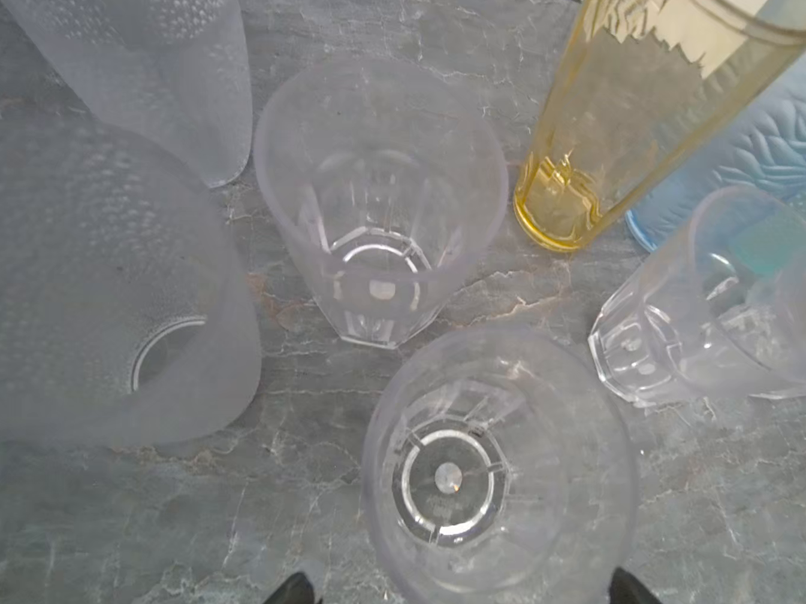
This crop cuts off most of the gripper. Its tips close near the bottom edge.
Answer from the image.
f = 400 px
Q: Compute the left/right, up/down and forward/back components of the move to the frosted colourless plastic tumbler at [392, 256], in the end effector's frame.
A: 0.037m left, 0.035m up, 0.164m forward
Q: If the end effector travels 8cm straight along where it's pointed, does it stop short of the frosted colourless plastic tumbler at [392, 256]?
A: yes
